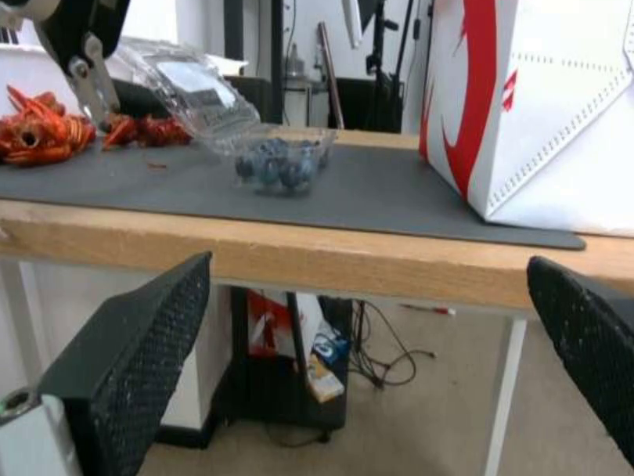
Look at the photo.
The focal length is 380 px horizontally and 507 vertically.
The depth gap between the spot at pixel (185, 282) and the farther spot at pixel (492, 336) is 65.7 inches.
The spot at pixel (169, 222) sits 11.0 inches from the camera.
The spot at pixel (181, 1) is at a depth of 35.7 inches.
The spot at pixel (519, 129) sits 10.9 inches from the camera.
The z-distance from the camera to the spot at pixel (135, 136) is 20.9 inches.
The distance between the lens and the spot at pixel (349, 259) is 9.6 inches.
